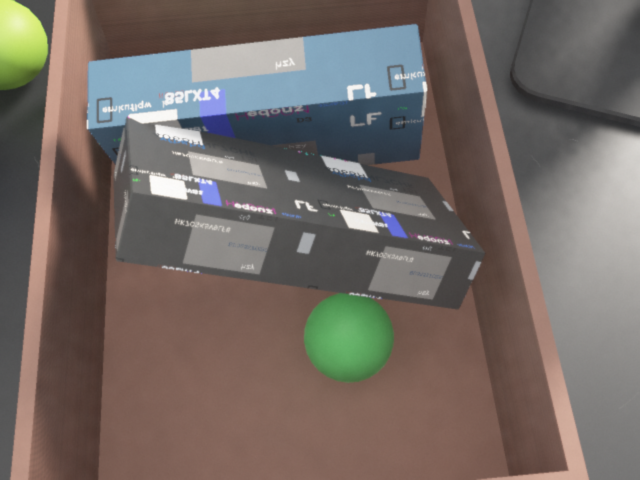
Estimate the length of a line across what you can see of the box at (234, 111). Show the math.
Real size ≈ 18.0 cm
Endpoints: (87, 128), (426, 91)
Size in the image = √((426 − 87)² + (128 − 91)²) = 341 px
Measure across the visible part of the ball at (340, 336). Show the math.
Real size ≈ 5.4 cm
Endpoints: (304, 332), (393, 344)
Size in the image = √((393 − 304)² + (344 − 332)²) = 90 px
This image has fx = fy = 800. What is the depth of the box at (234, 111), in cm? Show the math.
Distance = focal length × real size ÷ size in the image = 800 × 18.0 ÷ 341 = 42.2 cm
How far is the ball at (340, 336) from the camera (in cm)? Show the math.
Distance = focal length × real size ÷ size in the image = 800 × 5.4 ÷ 90 = 48.0 cm
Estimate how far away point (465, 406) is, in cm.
49.4
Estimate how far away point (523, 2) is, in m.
0.659
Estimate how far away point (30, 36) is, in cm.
58.8
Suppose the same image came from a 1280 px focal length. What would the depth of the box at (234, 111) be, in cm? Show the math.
Distance = focal length × real size ÷ size in the image = 1280 × 18.0 ÷ 341 = 67.6 cm
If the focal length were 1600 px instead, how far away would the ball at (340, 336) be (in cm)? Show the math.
Distance = focal length × real size ÷ size in the image = 1600 × 5.4 ÷ 90 = 96.0 cm
